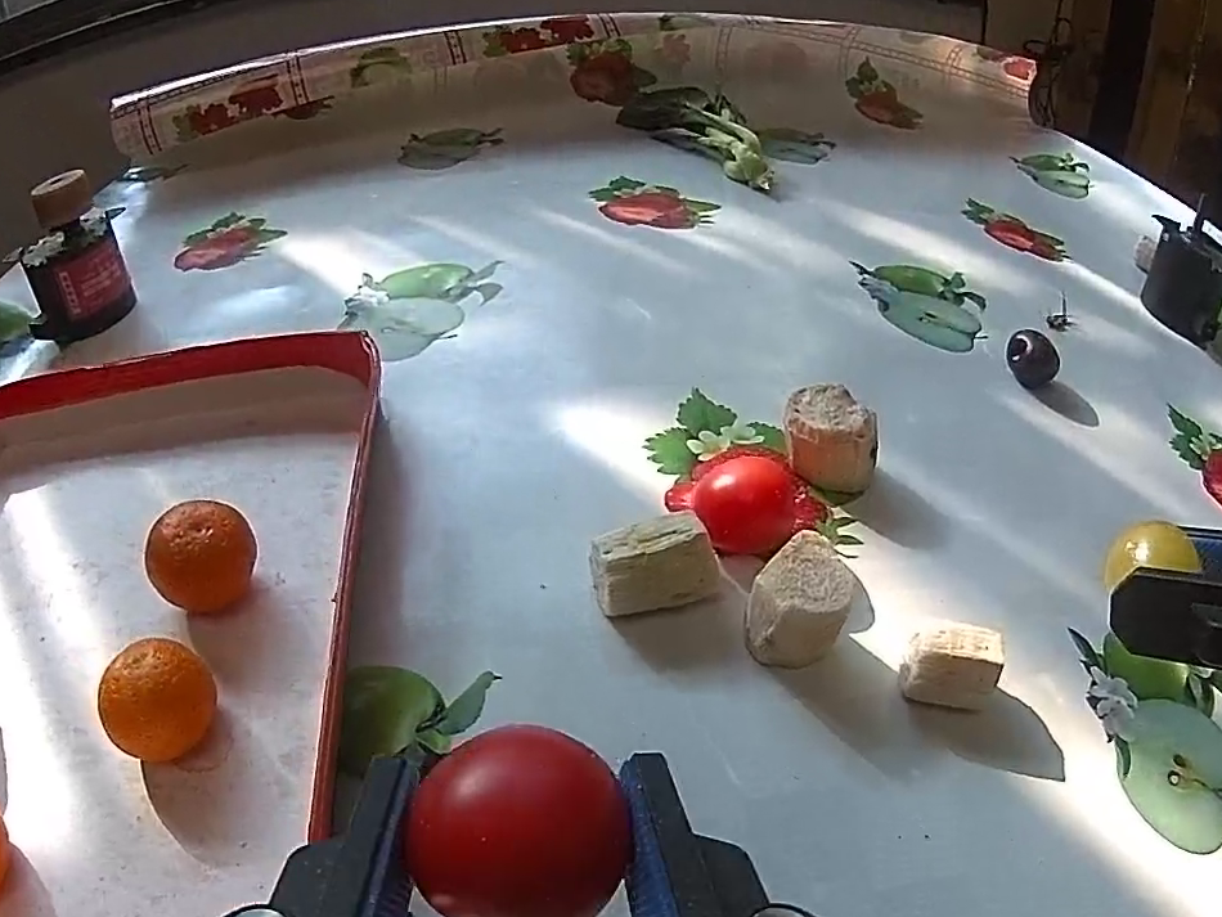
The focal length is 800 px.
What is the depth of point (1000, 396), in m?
0.310
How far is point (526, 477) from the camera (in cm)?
28.6
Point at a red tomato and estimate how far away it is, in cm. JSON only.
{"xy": [745, 503], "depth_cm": 24.1}
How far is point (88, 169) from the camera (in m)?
1.246
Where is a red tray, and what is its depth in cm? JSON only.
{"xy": [349, 552], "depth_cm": 22.5}
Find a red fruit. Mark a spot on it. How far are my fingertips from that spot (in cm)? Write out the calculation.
Where the fingertips would meet: at (513, 779), depth ≈ 13.1 cm
Red fruit: at (516, 834), depth ≈ 9.9 cm
Ahead = object depth - fingertip depth = 9.9 - 13.1 = -3.2 cm
Right of the fingertips ≈ 0.0 cm
Down from the fingertips ≈ -0.1 cm
Distance = sqrt(ahead^2 + right^2 + down^2) = sqrt((-3.2)^2 + 0.0^2 + (-0.1)^2) = 3.2 cm
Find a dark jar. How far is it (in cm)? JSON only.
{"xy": [80, 277], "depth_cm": 37.1}
